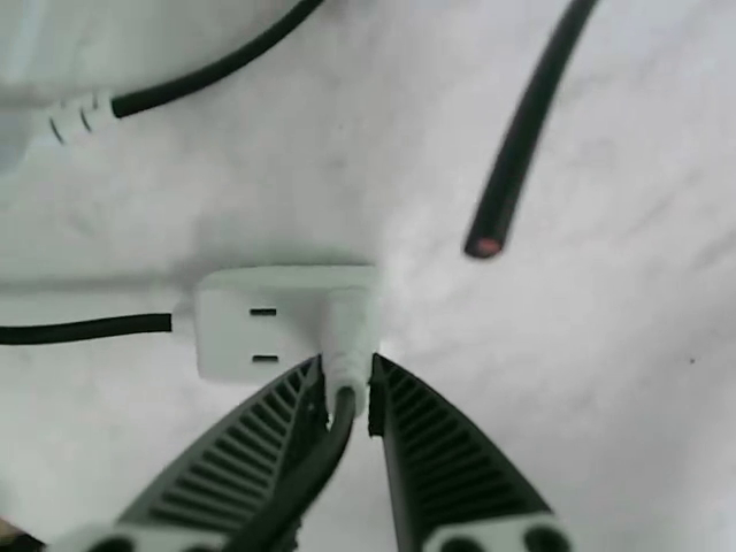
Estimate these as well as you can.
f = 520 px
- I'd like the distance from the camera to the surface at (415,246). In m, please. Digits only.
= 0.134
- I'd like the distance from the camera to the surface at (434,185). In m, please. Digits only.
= 0.127
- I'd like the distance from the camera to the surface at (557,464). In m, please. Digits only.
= 0.167
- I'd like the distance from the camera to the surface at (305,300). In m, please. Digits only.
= 0.125
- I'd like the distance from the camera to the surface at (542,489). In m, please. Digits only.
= 0.172
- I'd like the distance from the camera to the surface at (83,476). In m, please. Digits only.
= 0.174
